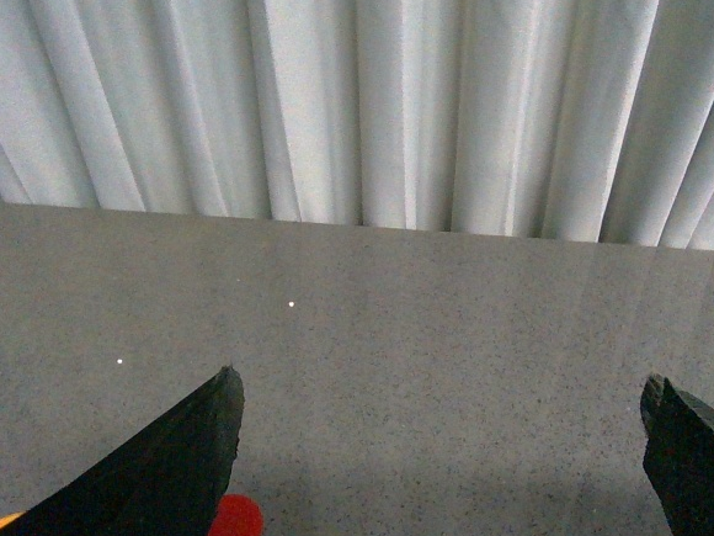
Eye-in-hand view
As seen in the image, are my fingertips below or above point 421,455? above
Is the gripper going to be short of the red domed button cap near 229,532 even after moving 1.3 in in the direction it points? yes
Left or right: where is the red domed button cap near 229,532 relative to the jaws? left
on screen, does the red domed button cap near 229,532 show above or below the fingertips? below
